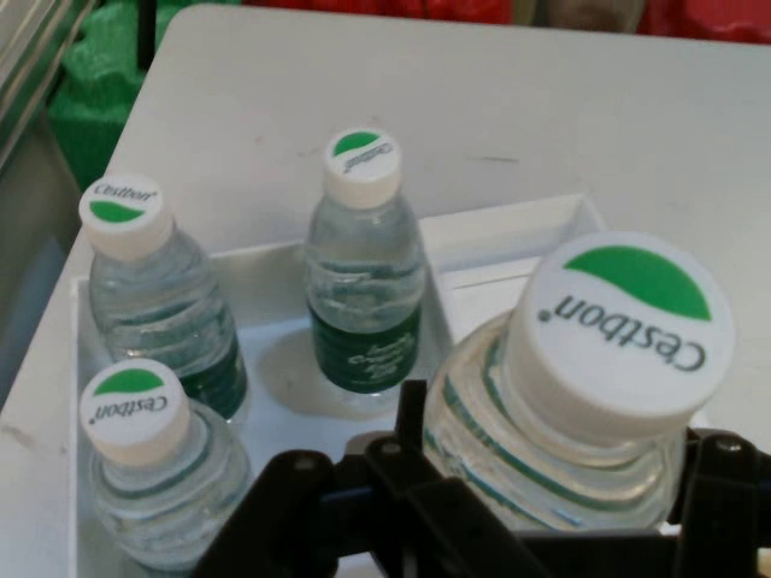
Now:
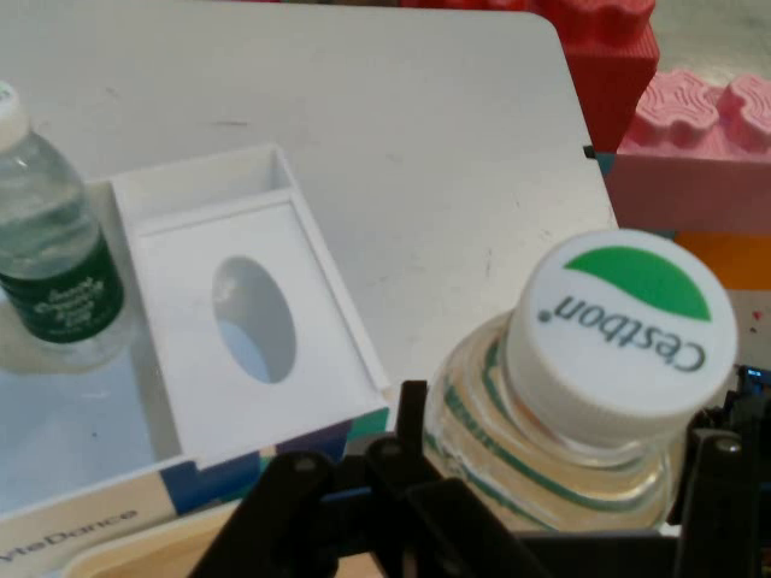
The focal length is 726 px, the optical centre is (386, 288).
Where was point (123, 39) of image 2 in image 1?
[385, 63]
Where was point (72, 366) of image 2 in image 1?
[356, 412]
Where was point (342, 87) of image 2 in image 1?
[615, 123]
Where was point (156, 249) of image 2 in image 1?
[465, 305]
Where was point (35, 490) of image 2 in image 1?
hidden
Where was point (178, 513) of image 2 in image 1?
out of view
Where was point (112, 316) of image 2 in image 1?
[408, 368]
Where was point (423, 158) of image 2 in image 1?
[713, 209]
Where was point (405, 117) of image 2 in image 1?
[688, 160]
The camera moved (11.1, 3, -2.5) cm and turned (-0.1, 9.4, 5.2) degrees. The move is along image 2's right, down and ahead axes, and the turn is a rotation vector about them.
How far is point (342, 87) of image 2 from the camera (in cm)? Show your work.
In image 1: (615, 123)
Lens distortion: small
With the camera's turn undone = (615, 123) rotated by (0.1, -9.4, -5.2) degrees = (474, 113)
Parallax in x = 474 − 342 = 132 px
Pixels from centre = 474 − 386 = 88 px
Depth = (focal length × move right − pixels from centre × move ahead) ÷ parallax = (726 × 11.1 − 88 × (-2.5)) ÷ 132 = (8058.6 − (-220)) ÷ 132 = 8278.6 ÷ 132 = 62.7 cm
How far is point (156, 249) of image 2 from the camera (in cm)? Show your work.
In image 1: (465, 305)
Lens distortion: small
With the camera's turn undone = (465, 305) rotated by (0.1, -9.4, -5.2) degrees = (347, 302)
Parallax in x = 347 − 156 = 191 px
Pixels from centre = 347 − 386 = -39 px
Depth = (focal length × move right − pixels from centre × move ahead) ÷ parallax = (726 × 11.1 − (-39) × (-2.5)) ÷ 191 = (8058.6 − 97.5) ÷ 191 = 7961.1 ÷ 191 = 41.7 cm
